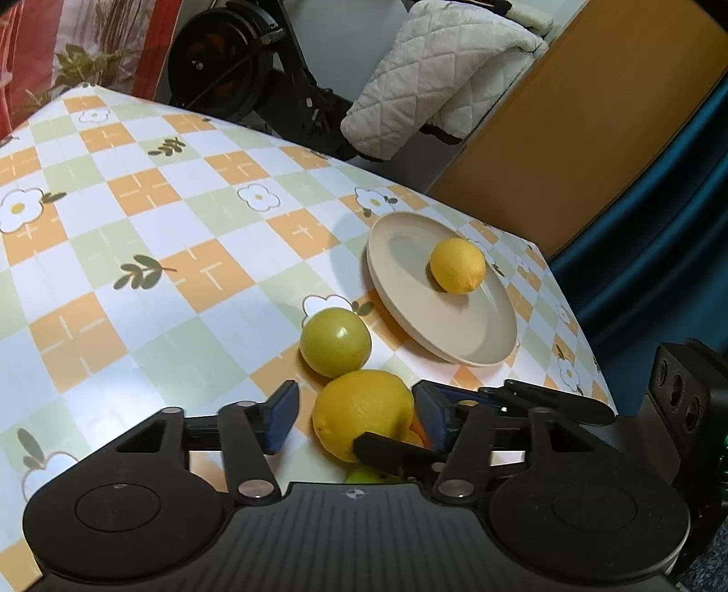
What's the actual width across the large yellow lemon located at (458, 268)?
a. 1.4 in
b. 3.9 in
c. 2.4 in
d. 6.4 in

c

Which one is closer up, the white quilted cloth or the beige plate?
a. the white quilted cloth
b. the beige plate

b

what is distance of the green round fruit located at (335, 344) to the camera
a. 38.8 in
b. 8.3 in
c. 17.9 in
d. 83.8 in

b

